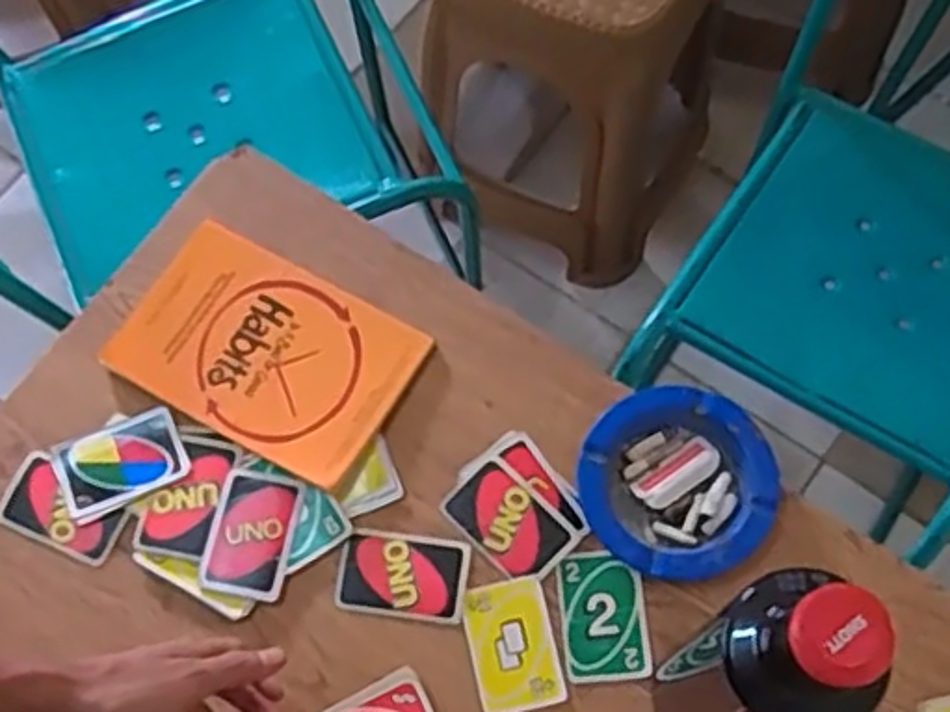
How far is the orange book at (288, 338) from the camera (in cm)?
75.1
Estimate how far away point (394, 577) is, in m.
0.712
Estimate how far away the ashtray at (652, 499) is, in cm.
71.5
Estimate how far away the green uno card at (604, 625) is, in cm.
70.6
